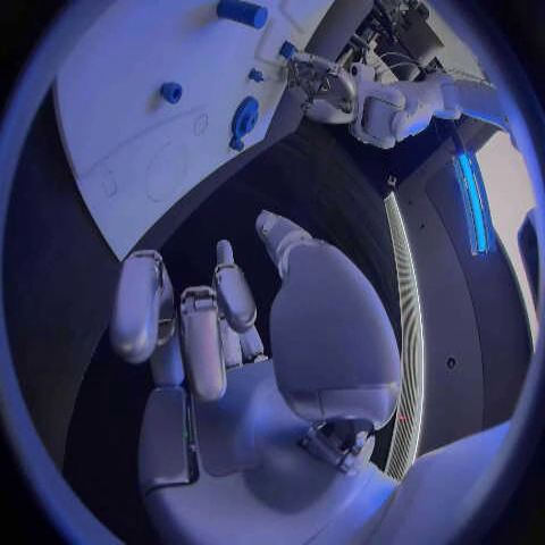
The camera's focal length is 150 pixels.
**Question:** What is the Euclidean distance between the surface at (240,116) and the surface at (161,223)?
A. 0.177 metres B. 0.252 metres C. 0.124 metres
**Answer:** A

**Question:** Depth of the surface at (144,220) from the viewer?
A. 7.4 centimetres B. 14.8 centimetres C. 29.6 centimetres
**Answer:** B

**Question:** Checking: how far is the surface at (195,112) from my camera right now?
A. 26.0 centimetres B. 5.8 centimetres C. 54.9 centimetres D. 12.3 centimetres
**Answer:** D

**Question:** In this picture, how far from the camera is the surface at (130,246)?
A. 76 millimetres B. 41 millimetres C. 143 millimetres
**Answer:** C

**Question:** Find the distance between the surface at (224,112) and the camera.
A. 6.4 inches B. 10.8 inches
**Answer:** A

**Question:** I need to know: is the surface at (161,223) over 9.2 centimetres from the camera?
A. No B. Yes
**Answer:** B

